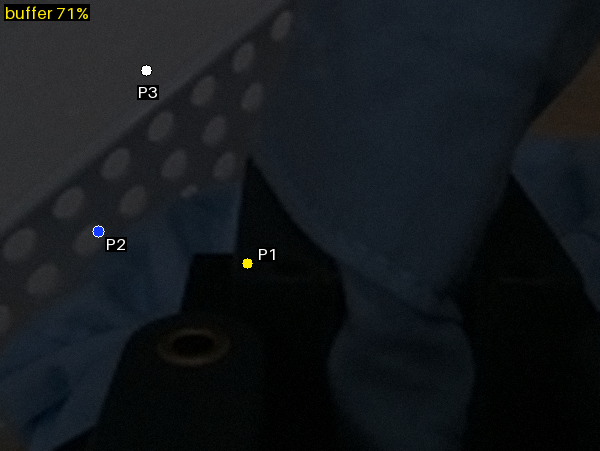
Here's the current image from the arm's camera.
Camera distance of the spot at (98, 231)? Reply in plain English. The camera is 21.9 cm from the spot at (98, 231).
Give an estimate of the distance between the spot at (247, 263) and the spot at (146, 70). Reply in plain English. Just about 26.9 cm.
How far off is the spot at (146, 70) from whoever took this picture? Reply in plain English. The camera is 33.6 cm from the spot at (146, 70).
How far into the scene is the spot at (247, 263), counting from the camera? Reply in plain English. Depth: 8.1 cm.
